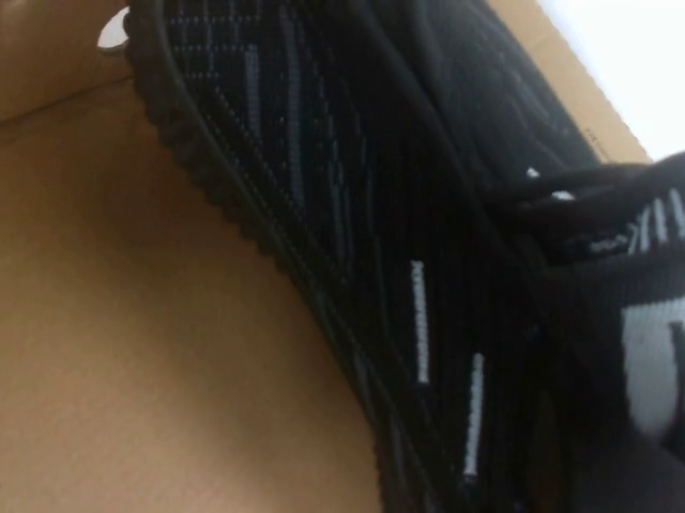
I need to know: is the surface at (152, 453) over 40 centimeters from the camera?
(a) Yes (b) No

b

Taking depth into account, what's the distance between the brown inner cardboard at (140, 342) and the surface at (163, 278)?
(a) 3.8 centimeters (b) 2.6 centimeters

b

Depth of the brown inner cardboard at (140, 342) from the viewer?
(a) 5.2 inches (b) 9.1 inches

b

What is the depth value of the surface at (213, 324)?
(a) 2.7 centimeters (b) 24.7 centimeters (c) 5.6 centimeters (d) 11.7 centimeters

b

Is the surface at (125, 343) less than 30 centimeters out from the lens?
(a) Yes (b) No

a

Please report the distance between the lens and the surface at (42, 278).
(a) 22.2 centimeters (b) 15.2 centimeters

a

